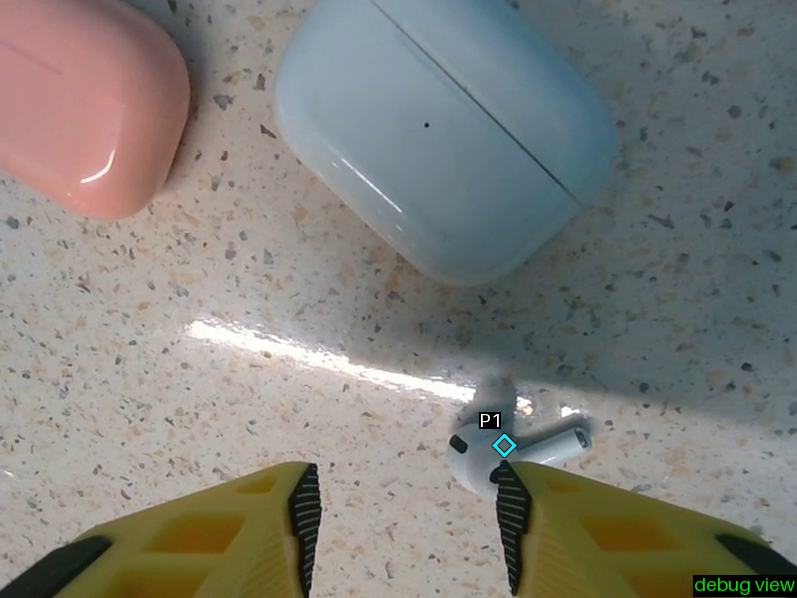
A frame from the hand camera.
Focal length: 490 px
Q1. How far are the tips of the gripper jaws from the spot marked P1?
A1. 3.3 centimetres.

